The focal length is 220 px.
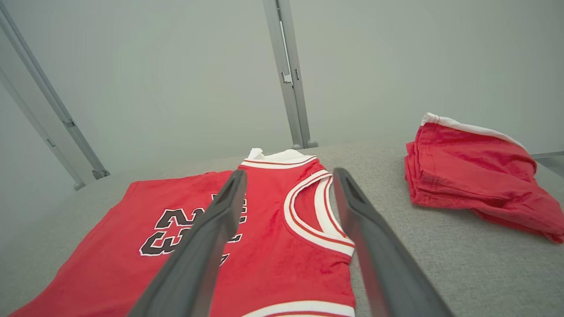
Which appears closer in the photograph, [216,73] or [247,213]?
[247,213]

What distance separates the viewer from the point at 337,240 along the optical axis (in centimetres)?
23.5

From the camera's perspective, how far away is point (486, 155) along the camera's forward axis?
28.1cm

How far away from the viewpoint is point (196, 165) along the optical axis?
0.532 meters

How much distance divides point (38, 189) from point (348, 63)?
120.0 cm

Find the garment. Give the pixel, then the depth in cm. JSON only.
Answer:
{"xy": [273, 264], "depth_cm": 22.4}

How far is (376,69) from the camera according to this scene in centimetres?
65.7

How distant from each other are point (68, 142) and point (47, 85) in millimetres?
241

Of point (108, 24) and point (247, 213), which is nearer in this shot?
point (247, 213)

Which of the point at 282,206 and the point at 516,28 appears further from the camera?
the point at 516,28

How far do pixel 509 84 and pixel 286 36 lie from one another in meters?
0.691

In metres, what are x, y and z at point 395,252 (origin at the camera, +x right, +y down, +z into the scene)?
(0.035, 0.029, 0.066)

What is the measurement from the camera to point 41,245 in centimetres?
37.1

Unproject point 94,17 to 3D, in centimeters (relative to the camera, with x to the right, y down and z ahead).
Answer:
(-62.5, -46.9, 68.5)

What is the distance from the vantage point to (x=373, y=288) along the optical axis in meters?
0.064

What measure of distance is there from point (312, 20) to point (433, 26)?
0.336m

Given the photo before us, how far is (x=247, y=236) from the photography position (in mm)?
274

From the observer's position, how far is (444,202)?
24.9cm
